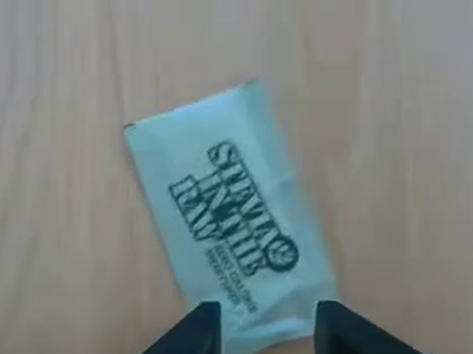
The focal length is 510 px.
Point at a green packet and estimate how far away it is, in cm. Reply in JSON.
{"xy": [237, 224], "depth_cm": 12.0}
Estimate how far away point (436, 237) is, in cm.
12.5
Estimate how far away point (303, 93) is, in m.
0.13
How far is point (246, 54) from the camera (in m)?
0.13
